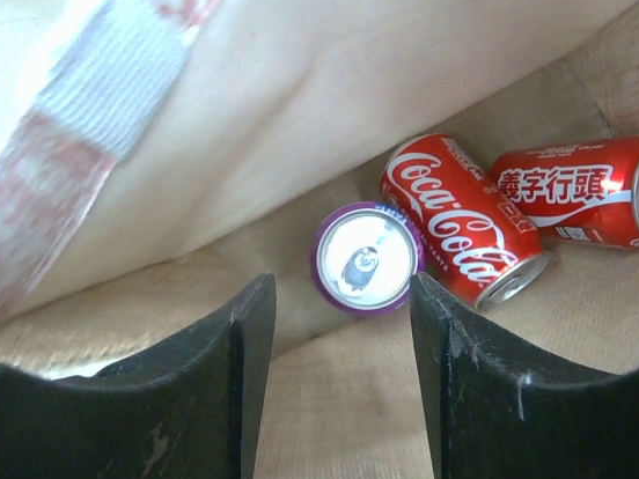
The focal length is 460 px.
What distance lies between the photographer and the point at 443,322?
0.100 meters

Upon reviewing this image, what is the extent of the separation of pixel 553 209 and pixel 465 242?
57 mm

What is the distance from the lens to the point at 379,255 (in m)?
0.246

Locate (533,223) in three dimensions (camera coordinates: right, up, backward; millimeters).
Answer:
(134, 10, -277)

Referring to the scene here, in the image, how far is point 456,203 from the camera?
0.278 m

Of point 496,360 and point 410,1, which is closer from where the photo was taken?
point 496,360

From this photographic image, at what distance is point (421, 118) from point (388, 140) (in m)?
0.026

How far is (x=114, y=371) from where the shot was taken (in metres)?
0.076

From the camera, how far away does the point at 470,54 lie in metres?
0.241

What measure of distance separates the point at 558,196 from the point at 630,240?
45 millimetres

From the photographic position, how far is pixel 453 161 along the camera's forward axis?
29.1cm

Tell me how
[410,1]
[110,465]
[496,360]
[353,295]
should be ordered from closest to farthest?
1. [110,465]
2. [496,360]
3. [410,1]
4. [353,295]

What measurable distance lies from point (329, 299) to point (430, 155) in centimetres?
11.7

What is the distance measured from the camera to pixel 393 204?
0.316 meters

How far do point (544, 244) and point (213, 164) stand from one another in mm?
230

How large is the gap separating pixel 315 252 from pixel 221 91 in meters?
0.106

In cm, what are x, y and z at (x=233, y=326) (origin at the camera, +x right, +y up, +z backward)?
(-1.9, -1.9, -10.0)

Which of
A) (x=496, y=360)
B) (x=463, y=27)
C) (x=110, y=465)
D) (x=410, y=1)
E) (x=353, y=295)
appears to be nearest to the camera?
(x=110, y=465)

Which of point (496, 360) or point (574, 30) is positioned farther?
point (574, 30)

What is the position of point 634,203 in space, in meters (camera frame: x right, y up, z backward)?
(0.167, 0.019, -0.229)

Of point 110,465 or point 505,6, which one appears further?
point 505,6

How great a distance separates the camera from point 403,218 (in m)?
0.249

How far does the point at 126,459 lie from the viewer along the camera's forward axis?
0.184 ft
